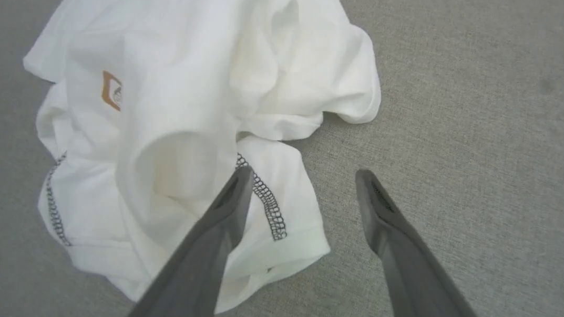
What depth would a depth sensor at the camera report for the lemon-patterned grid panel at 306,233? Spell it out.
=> not in view
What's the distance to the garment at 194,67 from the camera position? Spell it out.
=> nine centimetres
